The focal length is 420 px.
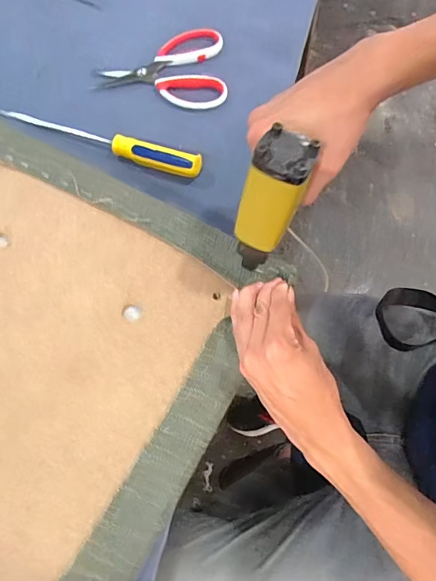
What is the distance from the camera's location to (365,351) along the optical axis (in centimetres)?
53.5

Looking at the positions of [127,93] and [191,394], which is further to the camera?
[127,93]

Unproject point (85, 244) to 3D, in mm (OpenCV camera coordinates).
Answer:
(-134, -46, 432)

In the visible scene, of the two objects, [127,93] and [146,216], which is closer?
[146,216]

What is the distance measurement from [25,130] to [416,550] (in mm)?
623

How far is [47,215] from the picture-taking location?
444 mm

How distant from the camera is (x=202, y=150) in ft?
1.811

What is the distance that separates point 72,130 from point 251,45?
0.274 metres

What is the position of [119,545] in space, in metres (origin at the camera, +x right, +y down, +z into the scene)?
(-0.081, 0.211, 0.334)

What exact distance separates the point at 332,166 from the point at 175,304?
7.36 inches

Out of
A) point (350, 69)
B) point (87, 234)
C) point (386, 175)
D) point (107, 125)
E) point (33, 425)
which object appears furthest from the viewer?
point (386, 175)

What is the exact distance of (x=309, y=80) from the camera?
1.150 ft

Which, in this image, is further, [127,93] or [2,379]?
[127,93]

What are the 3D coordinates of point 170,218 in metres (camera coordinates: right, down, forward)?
(-0.049, -0.074, 0.443)

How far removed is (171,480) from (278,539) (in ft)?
0.630

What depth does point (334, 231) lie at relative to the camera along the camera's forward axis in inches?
52.78

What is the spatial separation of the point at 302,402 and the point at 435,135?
1382 mm

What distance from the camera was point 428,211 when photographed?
134.5 cm

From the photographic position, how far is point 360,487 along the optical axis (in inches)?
12.78

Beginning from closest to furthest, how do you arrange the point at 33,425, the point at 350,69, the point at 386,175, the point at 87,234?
1. the point at 350,69
2. the point at 33,425
3. the point at 87,234
4. the point at 386,175

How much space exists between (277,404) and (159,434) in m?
0.108

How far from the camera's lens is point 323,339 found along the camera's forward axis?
0.563 metres

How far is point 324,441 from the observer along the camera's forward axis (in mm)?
337
